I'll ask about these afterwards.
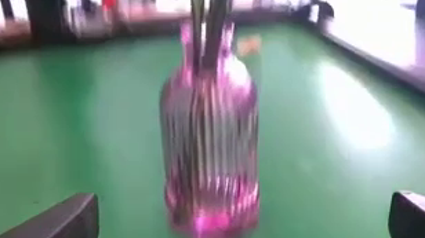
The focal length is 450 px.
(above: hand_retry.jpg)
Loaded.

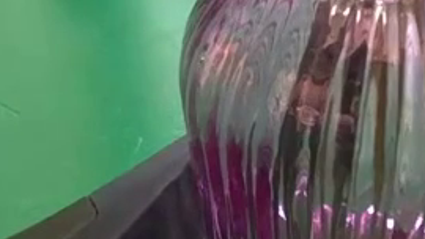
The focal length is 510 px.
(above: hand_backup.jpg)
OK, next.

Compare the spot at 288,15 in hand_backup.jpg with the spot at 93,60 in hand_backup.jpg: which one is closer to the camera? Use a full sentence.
Of the spot at 288,15 in hand_backup.jpg and the spot at 93,60 in hand_backup.jpg, the camera is closer to the spot at 288,15 in hand_backup.jpg.
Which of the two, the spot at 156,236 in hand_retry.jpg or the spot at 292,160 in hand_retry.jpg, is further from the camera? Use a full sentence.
Comparing how far the spot at 156,236 in hand_retry.jpg and the spot at 292,160 in hand_retry.jpg are from the camera, the farther is the spot at 292,160 in hand_retry.jpg.
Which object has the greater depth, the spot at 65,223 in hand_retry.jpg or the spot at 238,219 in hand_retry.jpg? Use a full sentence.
Of the pair the spot at 65,223 in hand_retry.jpg and the spot at 238,219 in hand_retry.jpg, the one farther out is the spot at 238,219 in hand_retry.jpg.
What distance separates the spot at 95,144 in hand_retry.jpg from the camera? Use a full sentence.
The picture puts the spot at 95,144 in hand_retry.jpg at a depth of 40.2 centimeters.
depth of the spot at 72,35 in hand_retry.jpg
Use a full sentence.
Seen from the camera, the spot at 72,35 in hand_retry.jpg lies at a depth of 64.2 centimeters.
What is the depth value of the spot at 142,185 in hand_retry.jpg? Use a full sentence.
From the lens, the spot at 142,185 in hand_retry.jpg is about 34.3 centimeters away.
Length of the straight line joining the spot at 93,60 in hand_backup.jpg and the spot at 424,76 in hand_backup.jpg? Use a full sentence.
The distance of the spot at 93,60 in hand_backup.jpg from the spot at 424,76 in hand_backup.jpg is about 20.2 centimeters.
